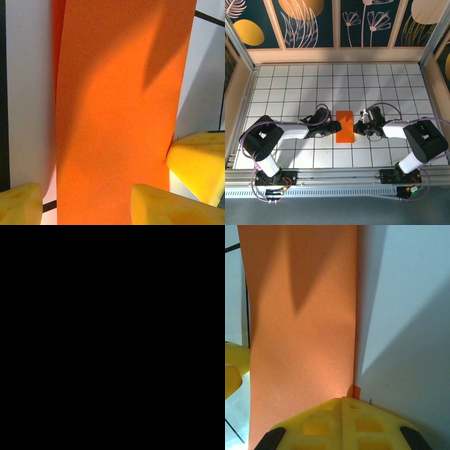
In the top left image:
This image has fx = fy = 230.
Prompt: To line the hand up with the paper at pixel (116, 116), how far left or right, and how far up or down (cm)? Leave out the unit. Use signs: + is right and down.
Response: [2, -2]

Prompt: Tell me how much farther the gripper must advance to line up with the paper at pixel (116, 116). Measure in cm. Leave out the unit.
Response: 3

